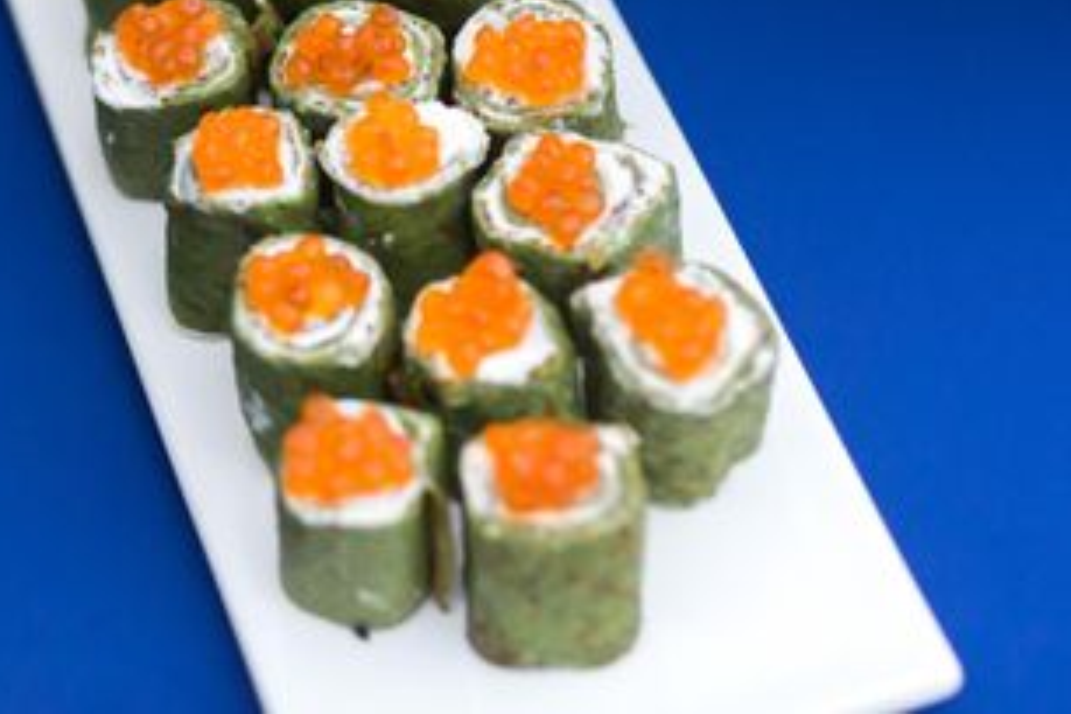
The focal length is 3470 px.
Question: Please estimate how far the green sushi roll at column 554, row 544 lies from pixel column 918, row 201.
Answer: roughly 13 cm

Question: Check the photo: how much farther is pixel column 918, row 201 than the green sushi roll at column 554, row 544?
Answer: roughly 10 cm

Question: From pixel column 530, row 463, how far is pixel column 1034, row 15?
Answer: roughly 18 cm

